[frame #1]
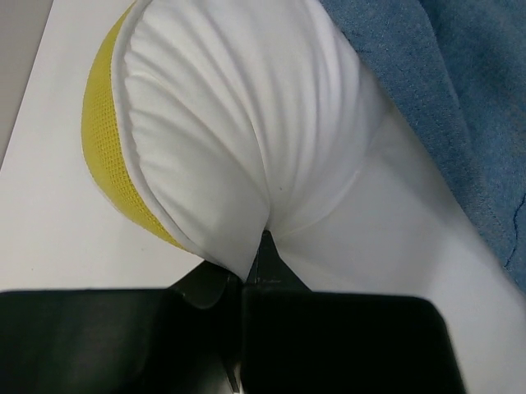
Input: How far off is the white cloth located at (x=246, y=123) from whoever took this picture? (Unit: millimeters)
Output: 105
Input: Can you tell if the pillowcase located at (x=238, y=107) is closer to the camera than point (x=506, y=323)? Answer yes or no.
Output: Yes
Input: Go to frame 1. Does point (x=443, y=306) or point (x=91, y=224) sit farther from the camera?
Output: point (x=91, y=224)
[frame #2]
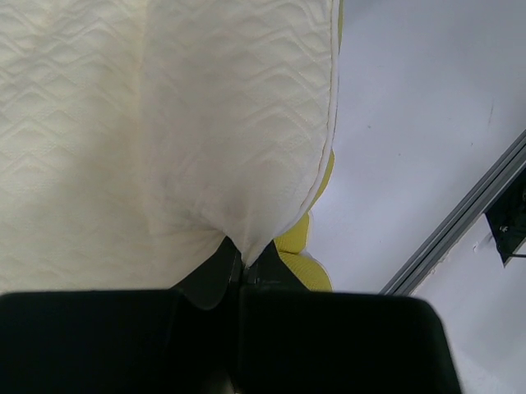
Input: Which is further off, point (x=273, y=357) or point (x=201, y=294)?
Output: point (x=201, y=294)
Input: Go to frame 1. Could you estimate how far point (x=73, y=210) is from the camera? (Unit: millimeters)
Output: 401
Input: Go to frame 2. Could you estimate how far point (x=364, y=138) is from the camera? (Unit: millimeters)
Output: 388
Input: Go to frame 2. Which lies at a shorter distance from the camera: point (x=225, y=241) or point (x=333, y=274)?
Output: point (x=225, y=241)
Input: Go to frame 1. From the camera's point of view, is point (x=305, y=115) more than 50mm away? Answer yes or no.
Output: Yes
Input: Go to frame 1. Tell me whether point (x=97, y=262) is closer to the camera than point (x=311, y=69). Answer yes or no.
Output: No
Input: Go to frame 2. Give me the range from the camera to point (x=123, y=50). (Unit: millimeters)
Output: 250
